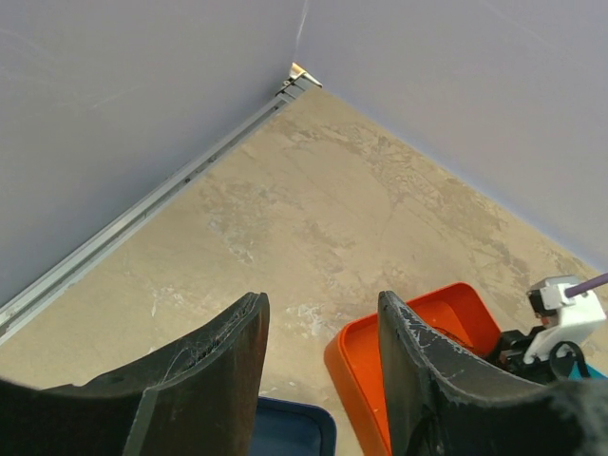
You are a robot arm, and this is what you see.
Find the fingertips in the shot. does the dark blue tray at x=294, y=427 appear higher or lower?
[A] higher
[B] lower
[B]
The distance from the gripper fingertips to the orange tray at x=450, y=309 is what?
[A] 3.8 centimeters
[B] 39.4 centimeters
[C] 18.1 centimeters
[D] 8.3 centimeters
[B]
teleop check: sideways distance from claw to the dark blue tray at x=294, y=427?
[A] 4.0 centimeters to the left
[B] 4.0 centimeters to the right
[A]
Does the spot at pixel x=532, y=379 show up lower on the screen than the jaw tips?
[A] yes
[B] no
[A]
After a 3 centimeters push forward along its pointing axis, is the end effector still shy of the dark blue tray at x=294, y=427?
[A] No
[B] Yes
[B]
